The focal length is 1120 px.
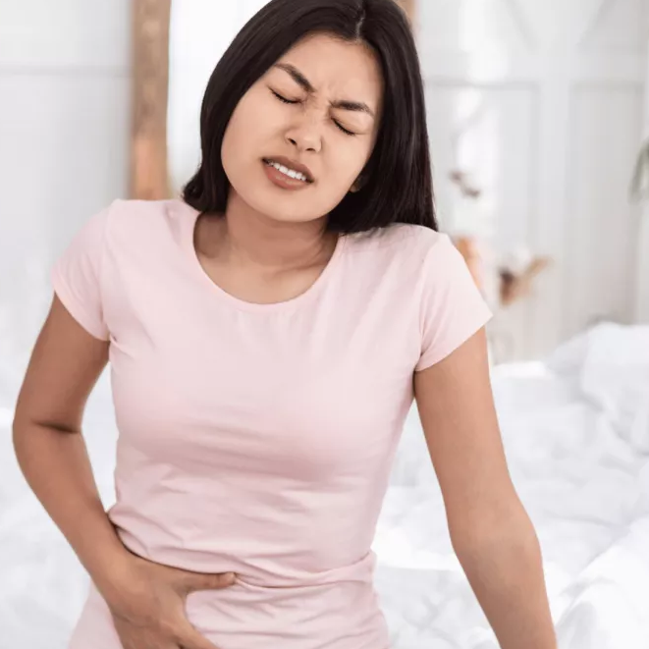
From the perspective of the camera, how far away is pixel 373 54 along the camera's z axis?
3.46 feet

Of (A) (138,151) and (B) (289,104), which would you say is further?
(A) (138,151)

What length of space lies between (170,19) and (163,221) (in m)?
2.94

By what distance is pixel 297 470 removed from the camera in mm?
1011

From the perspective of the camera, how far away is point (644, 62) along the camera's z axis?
4038mm

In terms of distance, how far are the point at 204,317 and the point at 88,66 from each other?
10.4 feet

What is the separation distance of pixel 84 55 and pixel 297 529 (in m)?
3.29

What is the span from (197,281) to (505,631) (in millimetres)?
437

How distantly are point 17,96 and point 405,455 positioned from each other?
253 cm

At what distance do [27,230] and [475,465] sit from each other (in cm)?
331

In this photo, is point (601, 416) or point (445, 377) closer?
point (445, 377)

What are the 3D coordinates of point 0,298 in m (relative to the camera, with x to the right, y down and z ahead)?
(-1.18, -0.09, 4.09)

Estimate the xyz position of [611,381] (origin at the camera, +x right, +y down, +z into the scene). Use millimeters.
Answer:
(579, 115, 2251)

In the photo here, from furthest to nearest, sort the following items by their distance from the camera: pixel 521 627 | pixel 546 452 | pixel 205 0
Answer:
pixel 205 0 > pixel 546 452 > pixel 521 627

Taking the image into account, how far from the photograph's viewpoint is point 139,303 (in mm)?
1060

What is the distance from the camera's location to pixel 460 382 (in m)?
1.03

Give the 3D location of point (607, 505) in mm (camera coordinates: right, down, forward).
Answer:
(470, 300, 1849)

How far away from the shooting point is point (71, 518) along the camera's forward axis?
3.64ft

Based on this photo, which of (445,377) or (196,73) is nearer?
(445,377)

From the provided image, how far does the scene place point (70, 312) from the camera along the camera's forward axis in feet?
3.65

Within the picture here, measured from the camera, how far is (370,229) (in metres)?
1.12

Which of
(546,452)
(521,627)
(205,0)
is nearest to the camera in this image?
(521,627)

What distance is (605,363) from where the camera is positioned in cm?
229
